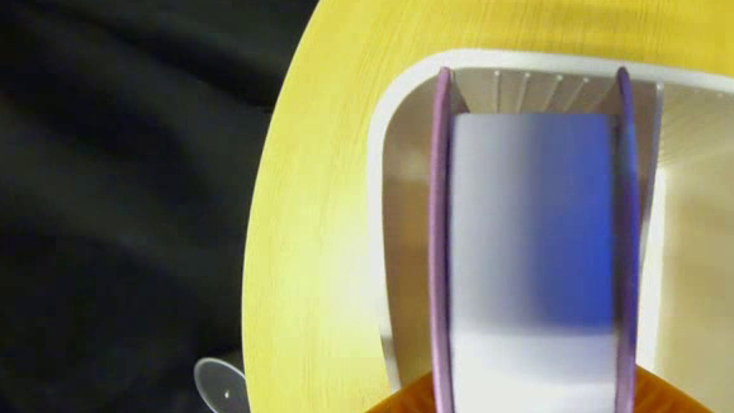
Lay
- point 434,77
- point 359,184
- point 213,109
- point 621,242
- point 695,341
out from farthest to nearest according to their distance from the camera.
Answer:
point 213,109 → point 359,184 → point 695,341 → point 434,77 → point 621,242

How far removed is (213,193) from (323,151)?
0.434 meters

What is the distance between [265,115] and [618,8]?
22.46 inches

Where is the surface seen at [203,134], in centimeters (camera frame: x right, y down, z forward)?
(-27.0, -11.7, 59.9)

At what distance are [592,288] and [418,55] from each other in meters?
0.269

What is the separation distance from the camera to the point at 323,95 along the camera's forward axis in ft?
1.016

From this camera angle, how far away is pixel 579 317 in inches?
2.56

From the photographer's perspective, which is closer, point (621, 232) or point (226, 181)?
point (621, 232)

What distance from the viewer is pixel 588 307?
0.212 feet

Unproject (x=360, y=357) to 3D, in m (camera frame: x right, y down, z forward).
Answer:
(-0.015, 0.138, 0.316)

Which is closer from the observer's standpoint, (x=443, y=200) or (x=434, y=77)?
(x=443, y=200)

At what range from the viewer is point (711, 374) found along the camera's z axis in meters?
0.151

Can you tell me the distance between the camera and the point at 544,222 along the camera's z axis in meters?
0.070

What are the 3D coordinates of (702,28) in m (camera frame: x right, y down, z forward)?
(0.264, -0.179, 0.222)

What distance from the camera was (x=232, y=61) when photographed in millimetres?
535

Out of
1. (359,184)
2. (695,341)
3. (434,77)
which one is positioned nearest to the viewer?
(434,77)

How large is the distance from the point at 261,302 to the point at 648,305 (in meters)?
0.316

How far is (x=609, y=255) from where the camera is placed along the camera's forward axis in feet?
0.212

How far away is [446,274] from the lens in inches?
3.02

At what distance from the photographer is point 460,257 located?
0.247 feet

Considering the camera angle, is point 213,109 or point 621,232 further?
point 213,109

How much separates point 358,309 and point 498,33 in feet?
0.863

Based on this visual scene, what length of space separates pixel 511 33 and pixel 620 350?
28.3 centimetres
